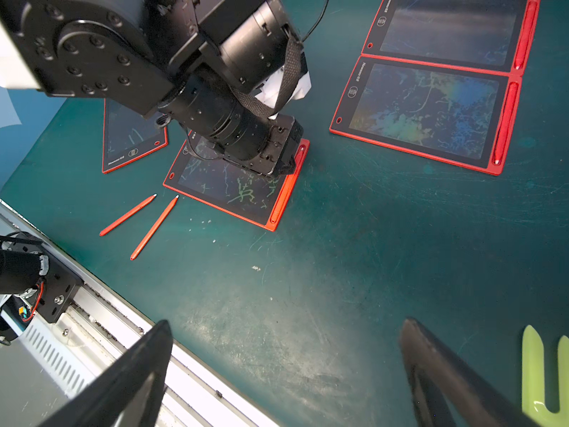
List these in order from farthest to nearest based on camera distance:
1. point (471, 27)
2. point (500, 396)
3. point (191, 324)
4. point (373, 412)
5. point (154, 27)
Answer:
point (471, 27), point (191, 324), point (373, 412), point (154, 27), point (500, 396)

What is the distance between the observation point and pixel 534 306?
26.0 cm

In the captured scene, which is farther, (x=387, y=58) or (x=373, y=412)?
(x=387, y=58)

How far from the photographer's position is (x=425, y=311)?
27.9cm

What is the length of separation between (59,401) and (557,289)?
2.077ft

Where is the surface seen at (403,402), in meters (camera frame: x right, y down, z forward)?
(0.124, 0.184, 0.262)

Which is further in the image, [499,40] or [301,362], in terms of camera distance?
[499,40]

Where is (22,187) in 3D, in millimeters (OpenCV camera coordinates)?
(-561, -51, 498)

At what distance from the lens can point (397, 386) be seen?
26.6 cm

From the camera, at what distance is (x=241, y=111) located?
0.219 meters

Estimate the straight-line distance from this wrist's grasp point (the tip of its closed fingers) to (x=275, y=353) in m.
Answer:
0.235

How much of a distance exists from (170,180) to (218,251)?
0.158 meters

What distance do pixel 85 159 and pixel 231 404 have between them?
1.654ft

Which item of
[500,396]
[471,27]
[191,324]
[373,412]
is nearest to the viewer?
[500,396]

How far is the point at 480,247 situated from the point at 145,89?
366mm

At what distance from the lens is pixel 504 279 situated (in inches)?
10.69

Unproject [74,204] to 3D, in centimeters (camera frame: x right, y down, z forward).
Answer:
(-40.2, -1.6, 44.9)

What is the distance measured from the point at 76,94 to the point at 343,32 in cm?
43.3

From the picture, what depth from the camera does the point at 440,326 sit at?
10.73 inches

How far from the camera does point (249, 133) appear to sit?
237mm

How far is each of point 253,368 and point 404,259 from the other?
223 millimetres

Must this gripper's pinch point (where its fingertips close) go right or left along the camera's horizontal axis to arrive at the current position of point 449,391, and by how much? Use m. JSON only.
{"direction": "right", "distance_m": 0.046}

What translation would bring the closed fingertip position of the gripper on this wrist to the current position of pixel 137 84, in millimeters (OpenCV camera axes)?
(-102, -128, 59)

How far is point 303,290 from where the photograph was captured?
31.5cm

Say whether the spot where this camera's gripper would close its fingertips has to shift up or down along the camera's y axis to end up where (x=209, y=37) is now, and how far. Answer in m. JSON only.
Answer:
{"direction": "up", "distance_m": 0.160}

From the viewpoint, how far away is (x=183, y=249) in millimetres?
371
